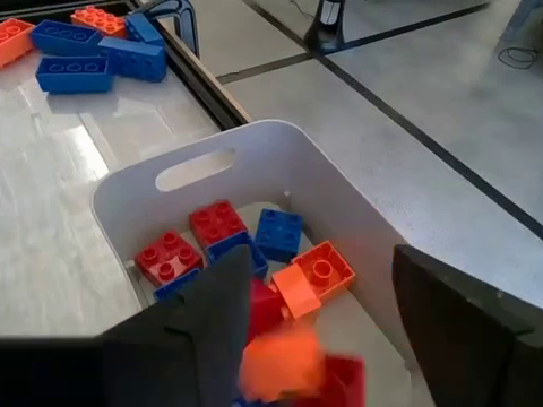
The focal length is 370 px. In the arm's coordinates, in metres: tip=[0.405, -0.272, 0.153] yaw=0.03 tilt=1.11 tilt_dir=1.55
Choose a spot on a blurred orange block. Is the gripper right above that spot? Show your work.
Blurred orange block: pixel (283, 361)
Spot straight below the gripper: (286, 366)
Gap right in the picture ≈ -0.002 m
Gap up in the picture ≈ 0.002 m
Picture right, in the arm's axes = (cos(yaw), sin(yaw)) = (cos(0.03), sin(0.03)) = (1.000, 0.030)
Picture up, in the arm's axes = (-sin(yaw), cos(yaw)) = (-0.030, 1.000)
Move = gap right · picture right + gap up · picture up = -0.002 · (1.000, 0.030) + 0.002 · (-0.030, 1.000) = (-0.002, 0.002) m
Goal = tip + move = (0.405, -0.272) + (-0.002, 0.002) = (0.403, -0.270) m
Distance to move = √((-0.002)² + 0.002²) = 0.003 m
Lined up (within 0.02 m)? 0.003 < 0.02, so yes
